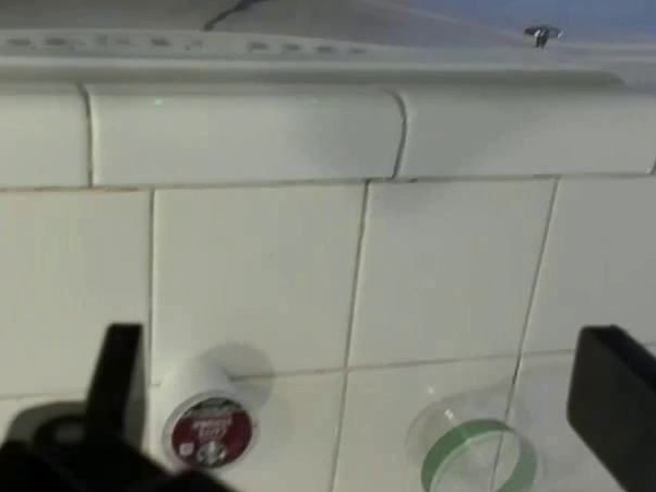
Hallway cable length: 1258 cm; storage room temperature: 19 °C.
Query: Tell me how far into the scene point column 67, row 234 sits, measured from the camera. I need it in inches. No need to be exact.
Result: 15 in
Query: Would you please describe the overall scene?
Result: A white tiled counter with visible grout lines is seen from above, with the edge of what looks like a sink at the top. A coffee pod and a clear container with a green rim rest on the tiles. Dark gripper fingers come in from the left and right sides.
Query: How much distance lies between the pod at column 209, row 430 and the cup at column 479, row 474, point to point? I need it in inches. No need to be exact.
Result: 7 in
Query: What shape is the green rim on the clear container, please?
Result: The green rim is round, like a ring.
Query: Depth order question: does the pod at column 209, row 430 come after the cup at column 479, row 474 going away from the camera? Answer yes or no.
Result: No
Query: Is it the case that point column 297, row 88 lies farther from the camera than point column 409, row 456? Answer yes or no.
Result: No
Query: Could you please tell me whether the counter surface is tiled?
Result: Yes, it is tiled.
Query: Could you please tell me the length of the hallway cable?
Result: 1258 cm
